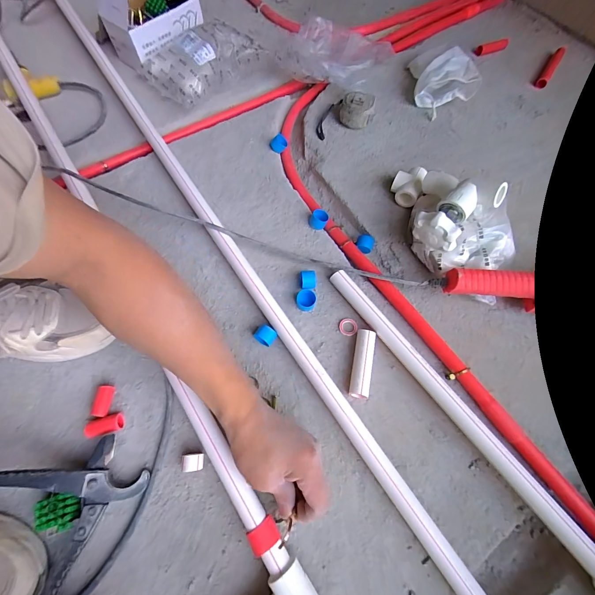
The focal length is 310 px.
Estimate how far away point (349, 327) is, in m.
0.456
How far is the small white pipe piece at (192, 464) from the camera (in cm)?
38.1
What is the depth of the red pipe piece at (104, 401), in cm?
41.2
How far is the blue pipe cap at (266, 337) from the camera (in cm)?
44.3
